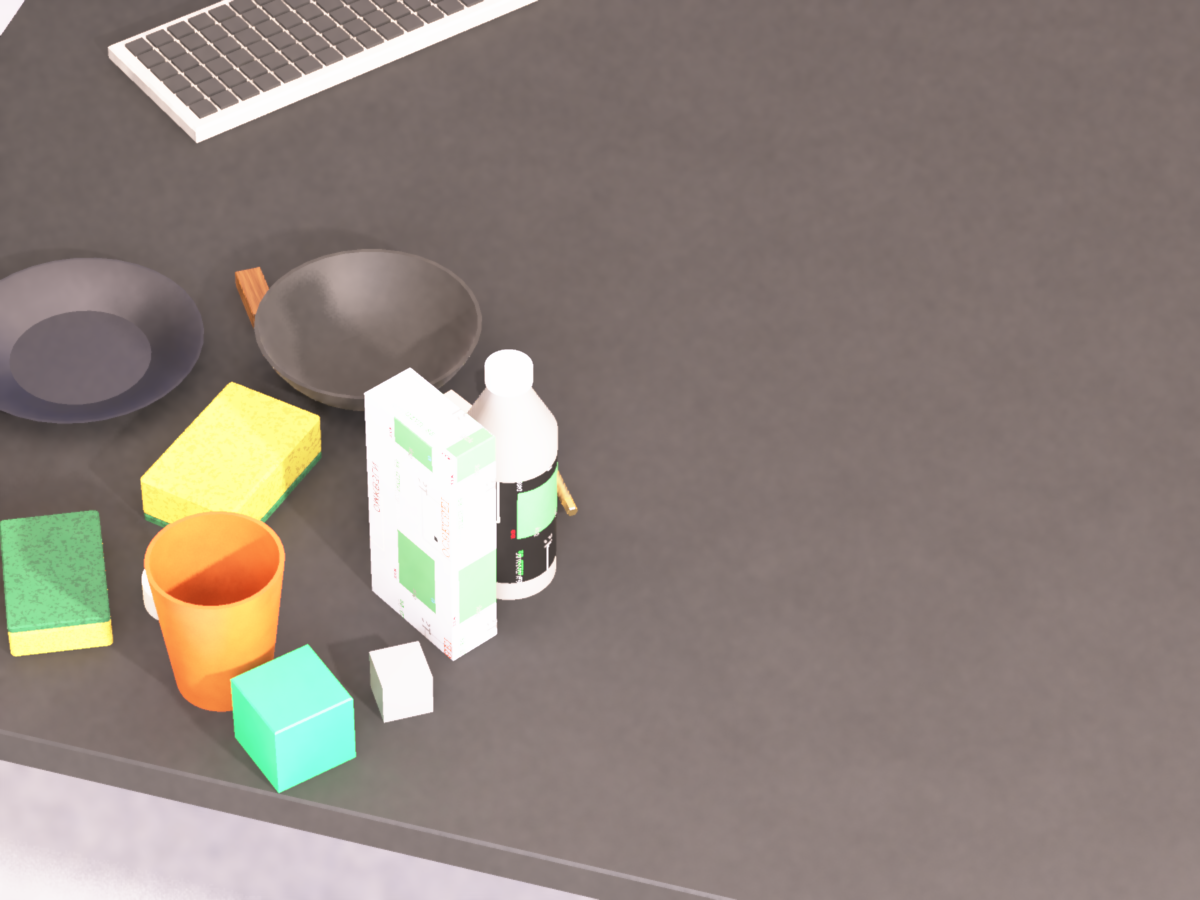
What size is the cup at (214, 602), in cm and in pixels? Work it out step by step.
Actual span ≈ 12.8 cm
Endpoints: (214, 511), (214, 710)
Apparent span = 710 - 511 = 199 px
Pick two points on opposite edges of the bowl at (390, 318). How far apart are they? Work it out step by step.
Actual span ≈ 15.5 cm
Endpoints: (264, 356), (473, 294)
Apparent span = √((473 - 264)² + (356 - 294)²) = 218 px
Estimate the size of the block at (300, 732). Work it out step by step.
Actual span ≈ 7.7 cm
Endpoints: (268, 662), (319, 773)
Apparent span = √((319 - 268)² + (773 - 662)²) = 122 px
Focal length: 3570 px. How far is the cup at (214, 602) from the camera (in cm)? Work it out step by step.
Distance = focal length × actual span / apparent span = 3570 × 12.8 / 199 = 229.6 cm
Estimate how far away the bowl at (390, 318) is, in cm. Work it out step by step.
Distance = focal length × actual span / apparent span = 3570 × 15.5 / 218 = 253.8 cm
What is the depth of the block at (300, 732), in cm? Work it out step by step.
Distance = focal length × actual span / apparent span = 3570 × 7.7 / 122 = 225.3 cm
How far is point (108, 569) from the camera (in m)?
2.378
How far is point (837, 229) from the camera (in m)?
2.648
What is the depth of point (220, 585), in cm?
229.9
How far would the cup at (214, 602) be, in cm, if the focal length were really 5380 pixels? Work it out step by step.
Distance = focal length × actual span / apparent span = 5380 × 12.8 / 199 = 346.1 cm
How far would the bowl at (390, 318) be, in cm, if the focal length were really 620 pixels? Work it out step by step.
Distance = focal length × actual span / apparent span = 620 × 15.5 / 218 = 44.1 cm
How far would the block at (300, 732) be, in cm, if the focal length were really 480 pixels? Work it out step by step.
Distance = focal length × actual span / apparent span = 480 × 7.7 / 122 = 30.3 cm
